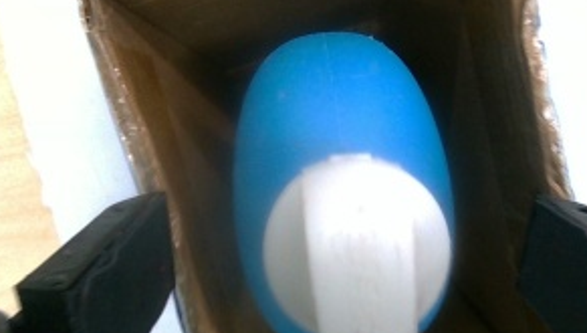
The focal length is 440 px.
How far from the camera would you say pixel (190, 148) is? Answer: 0.139 m
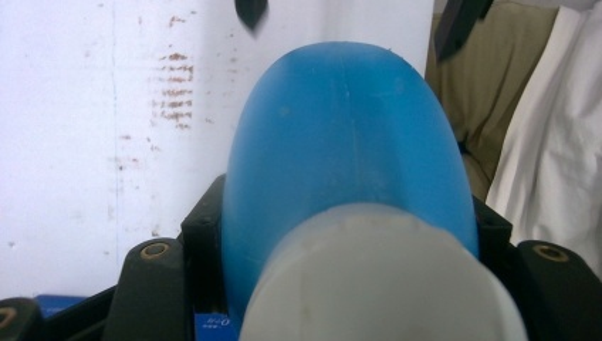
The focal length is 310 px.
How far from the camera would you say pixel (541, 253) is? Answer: 0.075 m
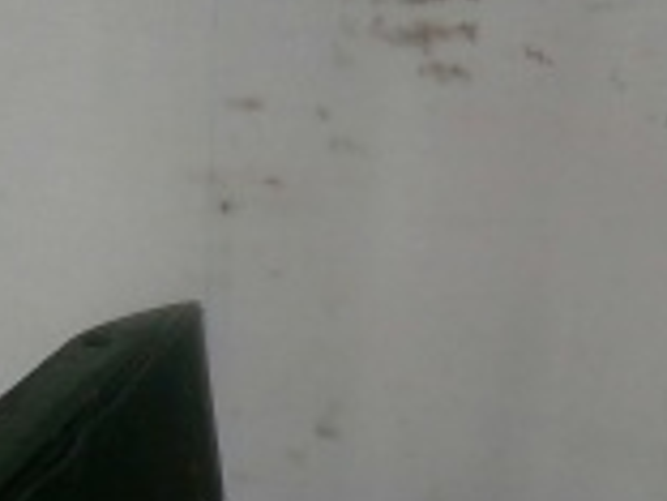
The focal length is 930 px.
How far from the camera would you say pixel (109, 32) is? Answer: 0.292 m
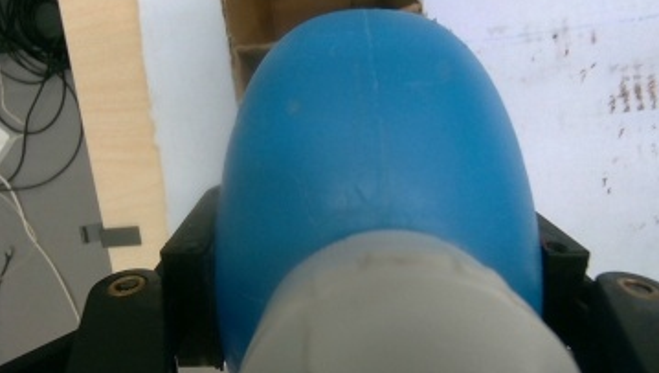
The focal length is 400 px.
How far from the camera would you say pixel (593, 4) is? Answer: 0.340 m
